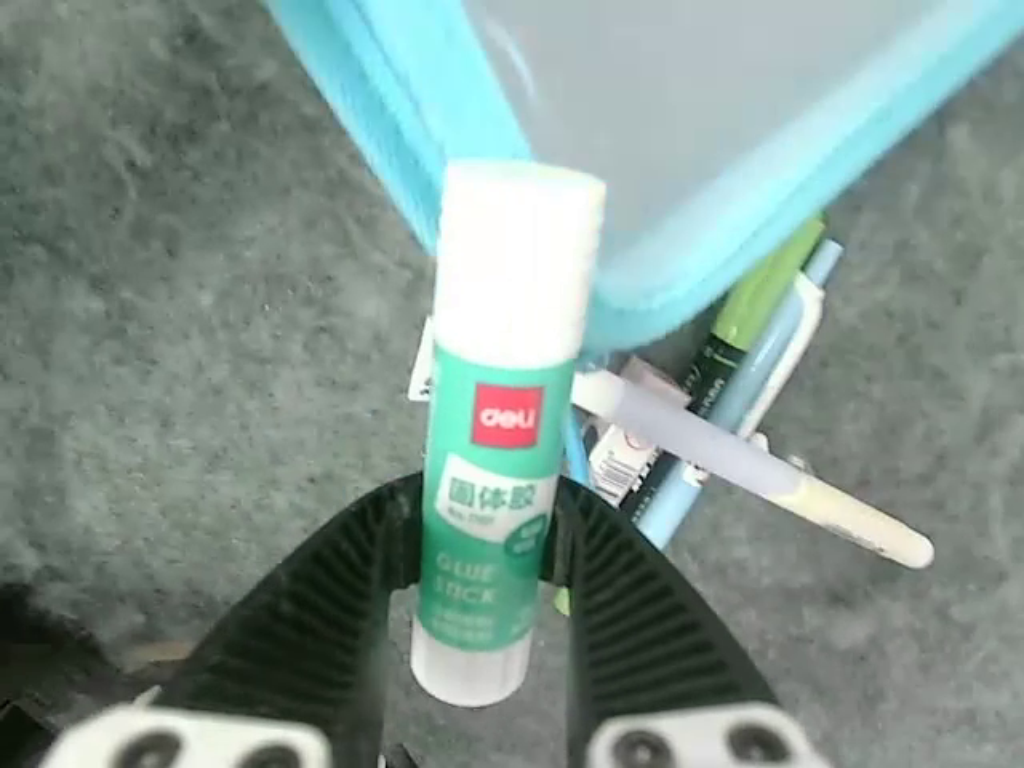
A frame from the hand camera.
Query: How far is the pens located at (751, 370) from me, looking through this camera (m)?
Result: The depth is 0.200 m.
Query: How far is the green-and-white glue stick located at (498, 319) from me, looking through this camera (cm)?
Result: Close to 9.8 cm.
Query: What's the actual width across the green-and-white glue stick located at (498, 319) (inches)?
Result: About 0.8 in across.
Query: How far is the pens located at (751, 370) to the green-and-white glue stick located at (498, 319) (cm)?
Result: The distance is about 12.2 cm.
